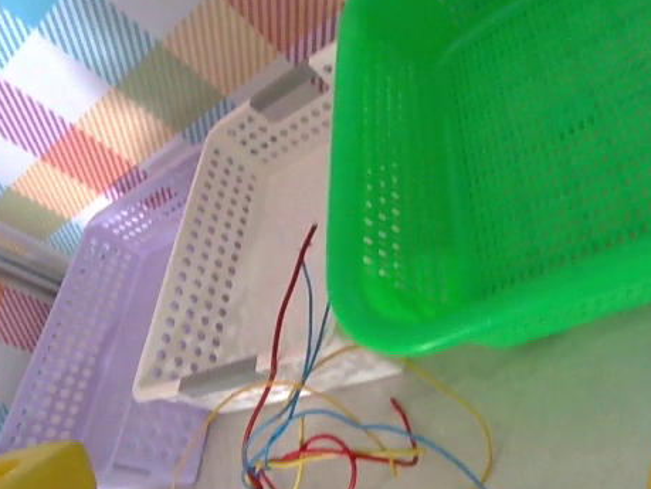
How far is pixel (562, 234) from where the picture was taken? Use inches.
Depth: 12.9 in.
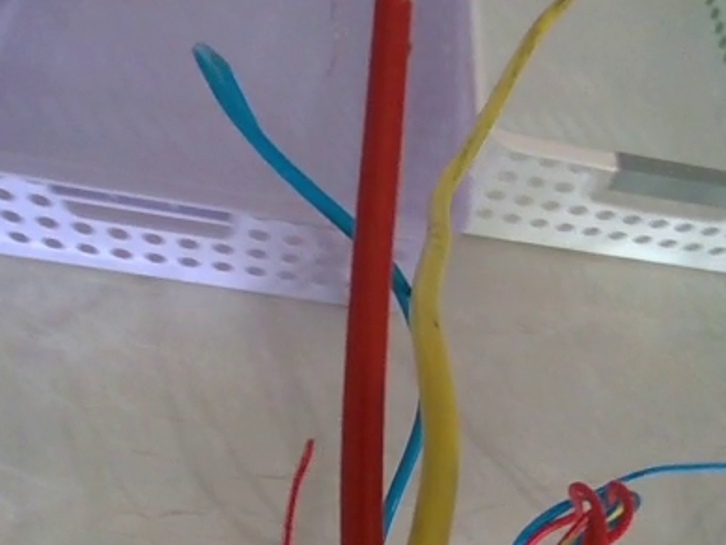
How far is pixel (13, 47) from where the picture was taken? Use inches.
Depth: 16.1 in.
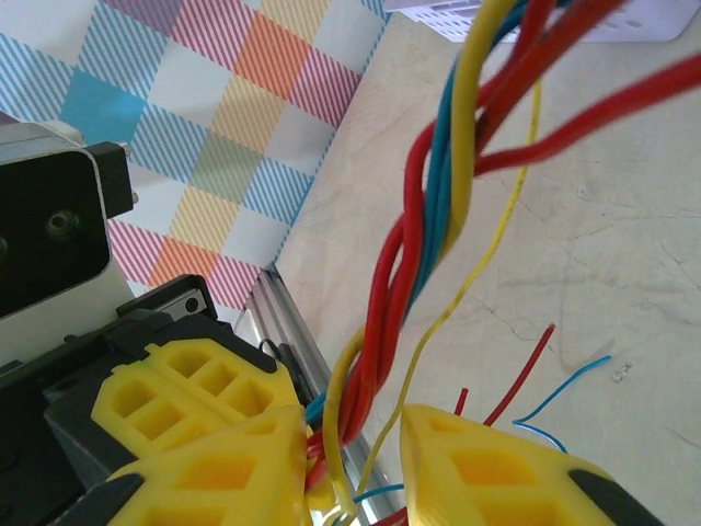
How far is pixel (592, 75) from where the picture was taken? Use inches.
Depth: 10.9 in.
